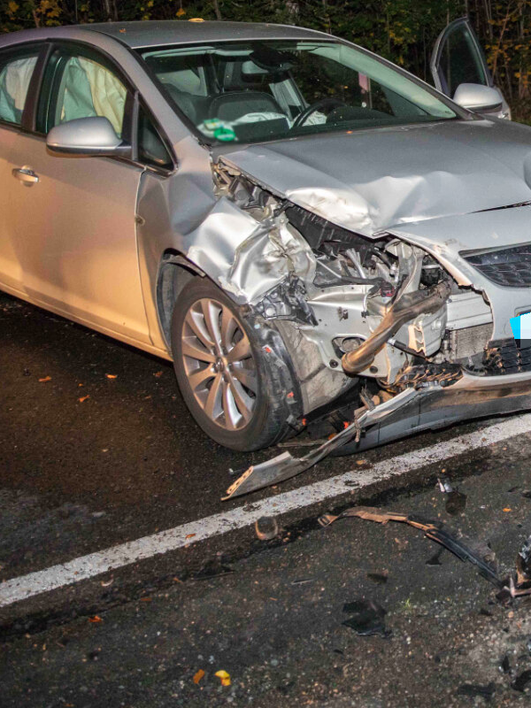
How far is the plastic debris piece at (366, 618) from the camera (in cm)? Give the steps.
Opposite edges: (341, 623), (384, 623)
True size ≈ 13.6 cm
Apparent size = 384 − 341 = 43 px
Focal length ≈ 940 px
Distance from the camera = focal length × true size / apparent size = 940 × 13.6 / 43 = 297.3 cm
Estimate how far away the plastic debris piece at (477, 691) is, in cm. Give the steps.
Opposite edges: (455, 692), (494, 691)
True size ≈ 11.0 cm
Apparent size = √((494 − 455)² + (692 − 691)²) = 39 px
Distance from the camera = focal length × true size / apparent size = 940 × 11.0 / 39 = 265.1 cm
